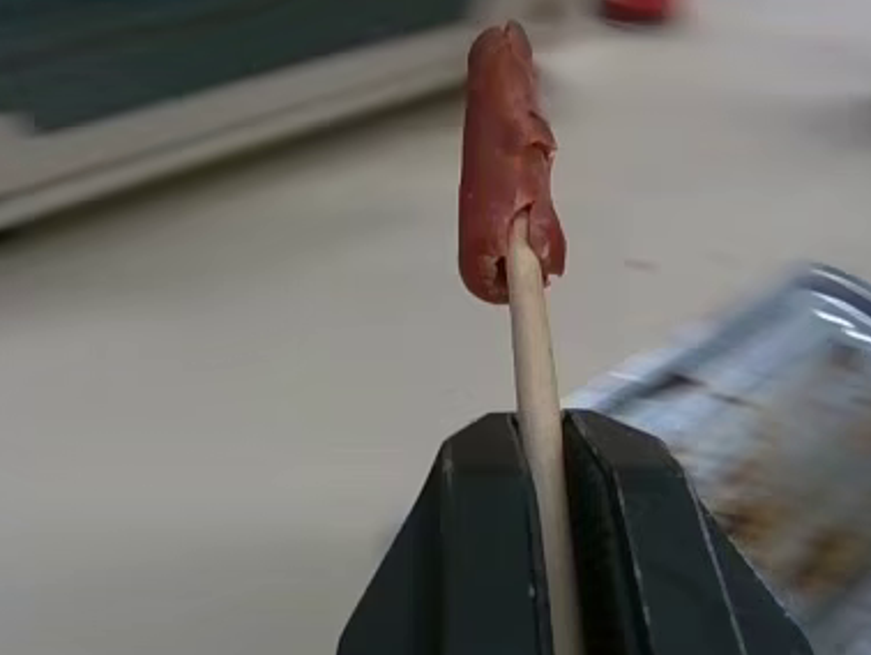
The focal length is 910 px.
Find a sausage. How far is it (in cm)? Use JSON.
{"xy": [510, 144], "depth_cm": 13.4}
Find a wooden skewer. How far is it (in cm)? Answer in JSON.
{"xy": [540, 425], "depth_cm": 9.4}
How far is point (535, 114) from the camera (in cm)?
14.0
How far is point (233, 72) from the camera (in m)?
0.353
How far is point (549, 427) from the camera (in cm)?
9.4
